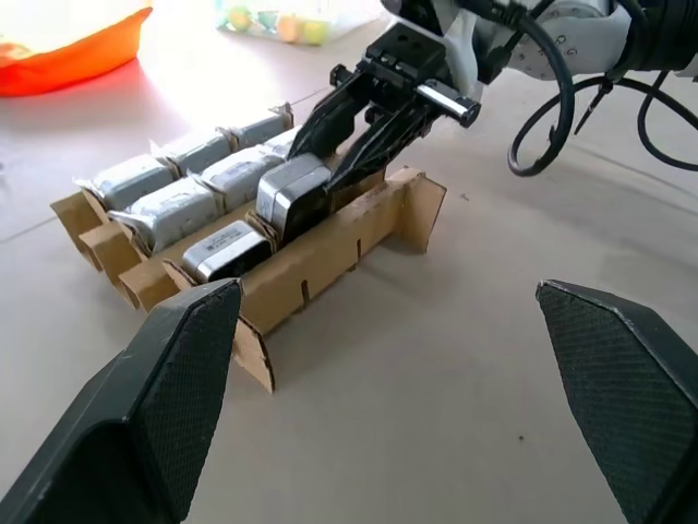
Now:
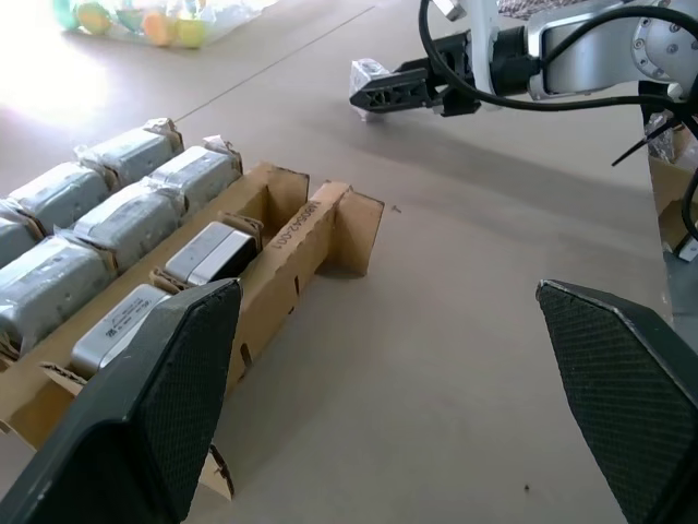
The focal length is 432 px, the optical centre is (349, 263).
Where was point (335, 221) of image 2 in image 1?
[404, 199]
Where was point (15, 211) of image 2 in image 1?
[166, 158]
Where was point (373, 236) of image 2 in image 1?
[434, 217]
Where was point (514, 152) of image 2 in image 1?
[598, 165]
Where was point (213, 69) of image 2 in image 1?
[330, 65]
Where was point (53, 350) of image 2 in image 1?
[173, 256]
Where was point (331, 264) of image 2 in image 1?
[396, 237]
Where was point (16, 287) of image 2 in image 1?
[157, 207]
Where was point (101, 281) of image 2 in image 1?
[213, 215]
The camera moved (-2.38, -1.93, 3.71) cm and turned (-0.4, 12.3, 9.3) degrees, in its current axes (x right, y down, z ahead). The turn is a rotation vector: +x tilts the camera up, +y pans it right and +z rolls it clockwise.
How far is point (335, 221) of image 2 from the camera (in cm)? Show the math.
Match in image 1: (404, 199)
Lens distortion: small
With the camera's turn undone = (404, 199) rotated by (0.4, -12.3, -9.3) degrees = (300, 196)
Shift in x = 300 - 335 = -35 px
Pixels from centre = 300 - 349 = -49 px
Depth = (focal length * move right - pixels from centre * move ahead) / shift = (432 * (-2.38) - (-49) * 3.71) / (-35) = (-1028.16 - (-181.79)) / (-35) = -846.37 / (-35) = 24.2 cm
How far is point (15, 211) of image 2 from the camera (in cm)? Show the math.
Match in image 1: (166, 158)
Lens distortion: small
With the camera's turn undone = (166, 158) rotated by (0.4, -12.3, -9.3) degrees = (26, 184)
Shift in y = 184 - 211 = -27 px
Pixels from centre = 184 - 263 = -79 px
Depth = (focal length * move down - pixels from centre * move ahead) / shift = (432 * (-1.93) - (-79) * 3.71) / (-27) = (-833.76 - (-293.09)) / (-27) = -540.67 / (-27) = 20.0 cm
